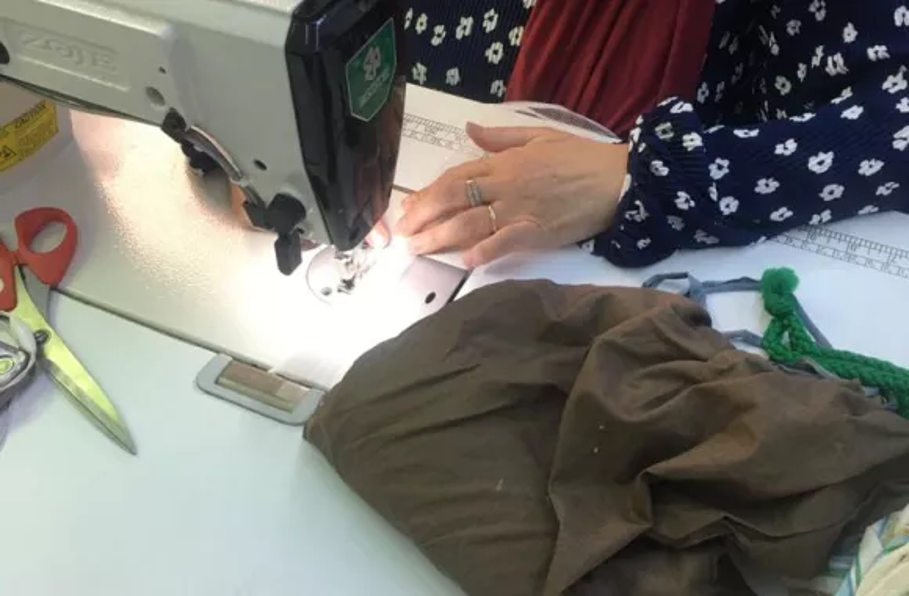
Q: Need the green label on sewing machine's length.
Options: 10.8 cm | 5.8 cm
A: 5.8 cm
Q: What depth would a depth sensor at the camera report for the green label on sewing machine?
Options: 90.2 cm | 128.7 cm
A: 90.2 cm
